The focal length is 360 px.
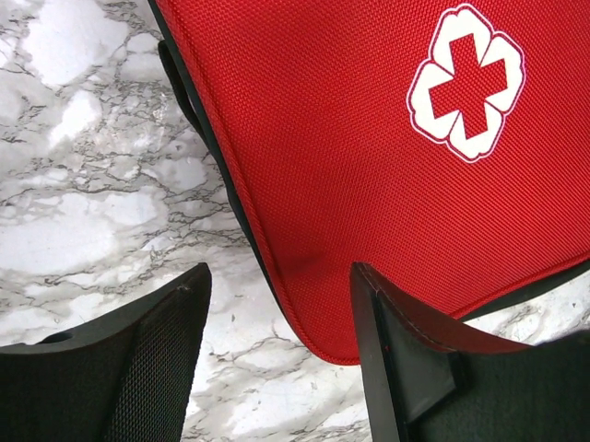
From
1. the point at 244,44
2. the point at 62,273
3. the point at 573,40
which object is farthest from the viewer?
the point at 62,273

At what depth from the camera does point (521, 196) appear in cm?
18.4

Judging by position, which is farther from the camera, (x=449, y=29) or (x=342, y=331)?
(x=342, y=331)

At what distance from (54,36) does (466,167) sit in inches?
9.23

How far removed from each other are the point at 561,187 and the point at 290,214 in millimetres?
146

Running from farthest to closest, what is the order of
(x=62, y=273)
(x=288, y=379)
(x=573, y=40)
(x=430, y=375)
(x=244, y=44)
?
(x=288, y=379) → (x=62, y=273) → (x=573, y=40) → (x=244, y=44) → (x=430, y=375)

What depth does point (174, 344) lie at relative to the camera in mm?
102

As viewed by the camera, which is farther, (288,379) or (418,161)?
(288,379)

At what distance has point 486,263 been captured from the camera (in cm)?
19.6

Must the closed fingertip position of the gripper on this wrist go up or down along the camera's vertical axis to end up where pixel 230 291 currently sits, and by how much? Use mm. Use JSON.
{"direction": "down", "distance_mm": 31}

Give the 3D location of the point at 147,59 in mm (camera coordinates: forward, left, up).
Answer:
(217, 91, 101)

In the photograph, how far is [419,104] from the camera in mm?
154

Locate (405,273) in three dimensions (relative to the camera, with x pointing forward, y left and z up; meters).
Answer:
(0.185, -0.055, -0.024)

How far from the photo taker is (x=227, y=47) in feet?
0.435

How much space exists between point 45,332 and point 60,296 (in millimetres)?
31

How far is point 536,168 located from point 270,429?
0.297 m

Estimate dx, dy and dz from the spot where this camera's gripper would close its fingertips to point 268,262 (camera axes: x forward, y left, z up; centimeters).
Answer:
(1.7, 0.6, 0.1)

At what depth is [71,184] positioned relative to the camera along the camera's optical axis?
228 millimetres

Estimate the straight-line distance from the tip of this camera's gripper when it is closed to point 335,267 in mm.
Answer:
36

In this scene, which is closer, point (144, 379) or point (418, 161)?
point (144, 379)

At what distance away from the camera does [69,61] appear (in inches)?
8.19

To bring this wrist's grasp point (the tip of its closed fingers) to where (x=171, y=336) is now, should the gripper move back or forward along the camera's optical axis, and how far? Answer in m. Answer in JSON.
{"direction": "back", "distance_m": 0.049}

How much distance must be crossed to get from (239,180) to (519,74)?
5.25 inches

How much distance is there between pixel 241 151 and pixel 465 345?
110 millimetres

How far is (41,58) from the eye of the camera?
0.205 m

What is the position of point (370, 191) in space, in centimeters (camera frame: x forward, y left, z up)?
(16.4, -3.3, 1.5)

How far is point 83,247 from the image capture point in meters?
0.241
